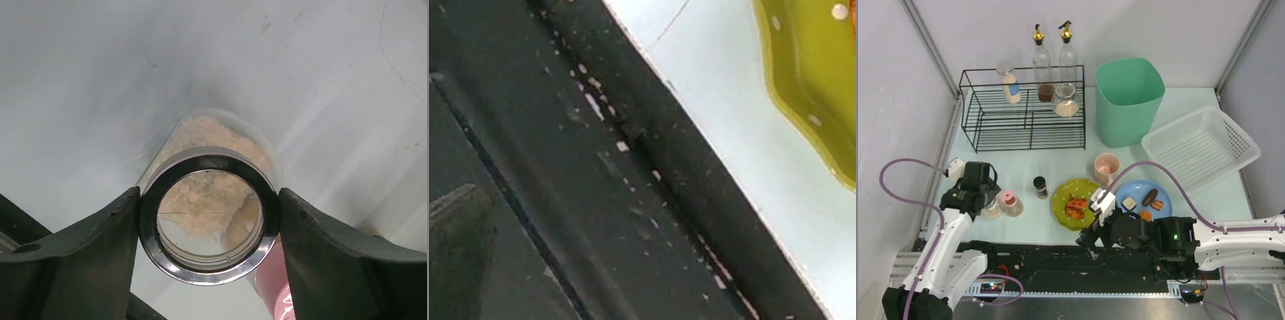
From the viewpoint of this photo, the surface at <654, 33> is 341 millimeters away.
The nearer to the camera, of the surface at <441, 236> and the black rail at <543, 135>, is the surface at <441, 236>.
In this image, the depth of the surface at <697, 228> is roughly 325 millimeters.
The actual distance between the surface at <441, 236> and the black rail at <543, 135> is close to 221 millimeters.
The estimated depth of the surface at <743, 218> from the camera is 320 millimeters.
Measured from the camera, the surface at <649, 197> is 327 millimeters away.
